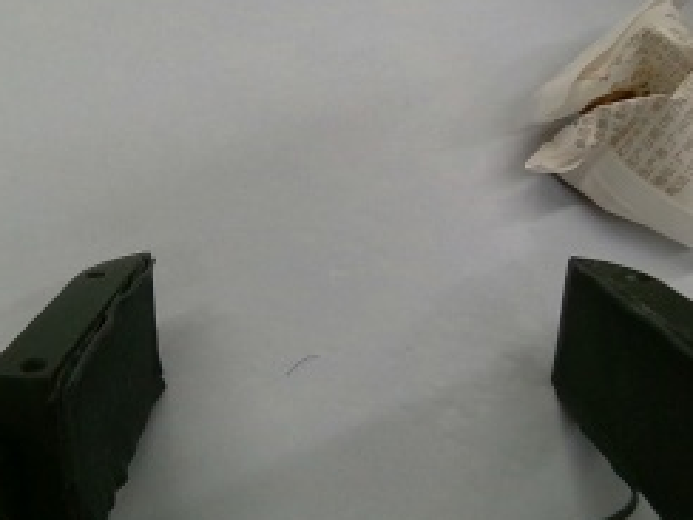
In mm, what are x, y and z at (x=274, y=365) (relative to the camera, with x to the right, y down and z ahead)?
(-13, 18, 106)

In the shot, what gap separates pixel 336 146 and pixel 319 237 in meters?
0.022

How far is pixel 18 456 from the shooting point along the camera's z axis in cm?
6.1

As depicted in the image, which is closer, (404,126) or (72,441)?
(72,441)

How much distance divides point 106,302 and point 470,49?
0.346 feet

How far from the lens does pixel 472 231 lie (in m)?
0.121

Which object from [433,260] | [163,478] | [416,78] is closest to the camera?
[163,478]

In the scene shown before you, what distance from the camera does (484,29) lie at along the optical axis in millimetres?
148

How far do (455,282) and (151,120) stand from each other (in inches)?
2.84

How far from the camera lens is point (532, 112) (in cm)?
13.7

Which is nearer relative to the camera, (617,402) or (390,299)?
(617,402)

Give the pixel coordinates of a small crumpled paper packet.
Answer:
[640,129]

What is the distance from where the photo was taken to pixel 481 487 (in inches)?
3.89

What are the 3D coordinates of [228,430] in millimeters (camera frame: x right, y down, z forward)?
(-20, 28, 101)

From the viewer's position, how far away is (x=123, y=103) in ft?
0.433

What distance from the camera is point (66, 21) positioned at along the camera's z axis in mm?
143

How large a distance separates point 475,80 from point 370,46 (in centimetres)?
2.5

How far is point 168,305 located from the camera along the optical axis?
0.362 ft
